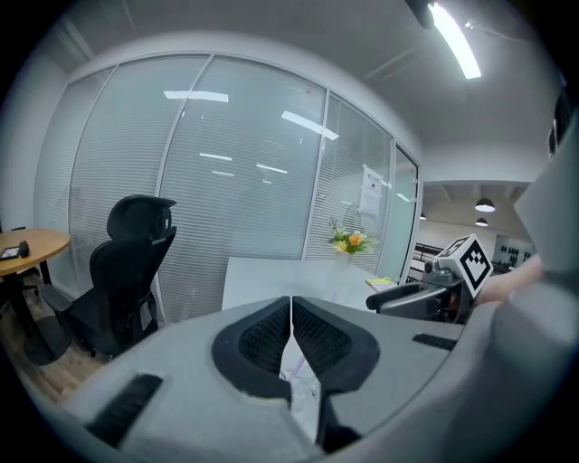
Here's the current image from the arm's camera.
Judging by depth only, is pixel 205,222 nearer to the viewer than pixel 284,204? yes
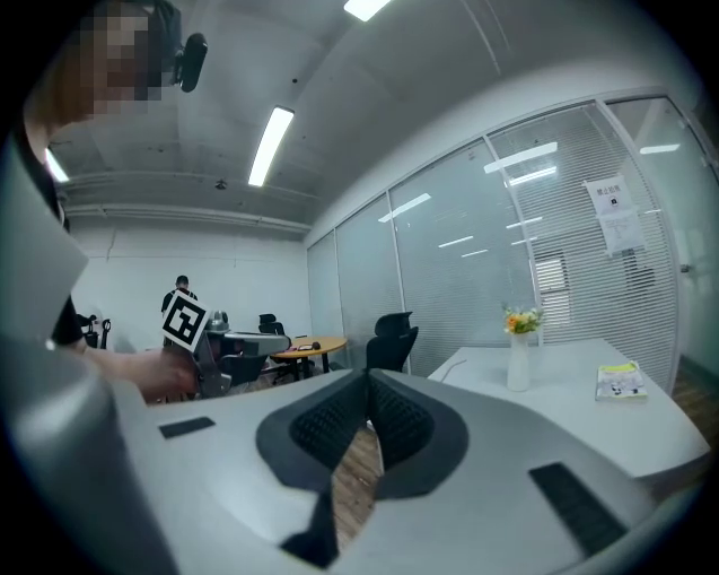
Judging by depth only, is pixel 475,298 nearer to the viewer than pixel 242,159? yes
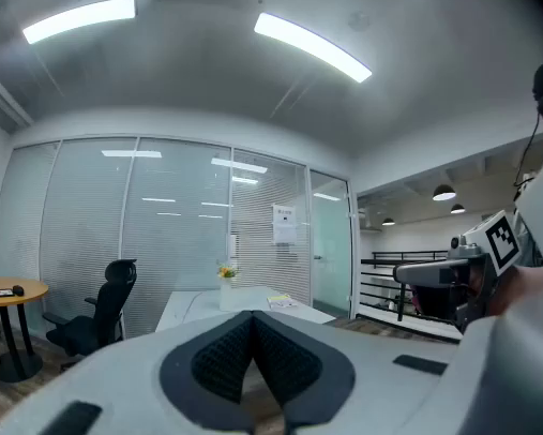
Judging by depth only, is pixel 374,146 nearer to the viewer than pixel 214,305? no
